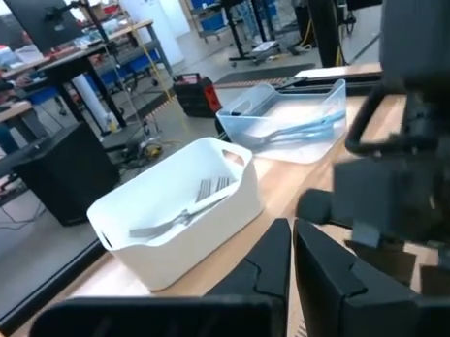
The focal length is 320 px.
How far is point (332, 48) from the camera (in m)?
1.87
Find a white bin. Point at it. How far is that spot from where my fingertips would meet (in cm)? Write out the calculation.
Where the fingertips would meet: pixel (291, 232), depth ≈ 11.0 cm
White bin: pixel (159, 193), depth ≈ 45.3 cm
Forward = object depth - fingertip depth = 45.3 - 11.0 = 34.3 cm
Right of the fingertips ≈ -15.9 cm
Down from the fingertips ≈ 0.4 cm
Straight-line distance = √(forward² + right² + down²) = √(34.3² + (-15.9)² + 0.4²) = 37.8 cm
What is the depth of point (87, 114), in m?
3.43
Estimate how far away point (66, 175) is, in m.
2.13
